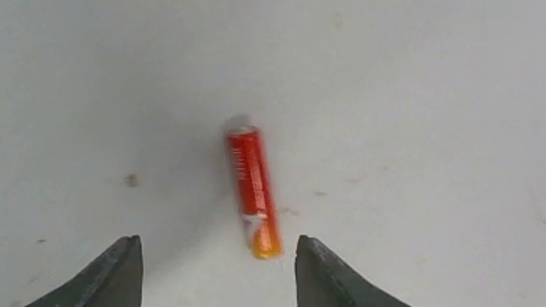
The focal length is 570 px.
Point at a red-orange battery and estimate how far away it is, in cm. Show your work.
Location: (246, 144)
Endpoints: (241, 123), (266, 258)
Size in pixels = sqrt((266 - 241)^2 + (258 - 123)^2) = 137 px
True size ≈ 4.6 cm
Depth = focal length * true size / size in pixels = 570 * 4.6 / 137 = 19.1 cm
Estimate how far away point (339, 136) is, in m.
0.197
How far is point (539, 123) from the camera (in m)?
0.249
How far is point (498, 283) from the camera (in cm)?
26.0
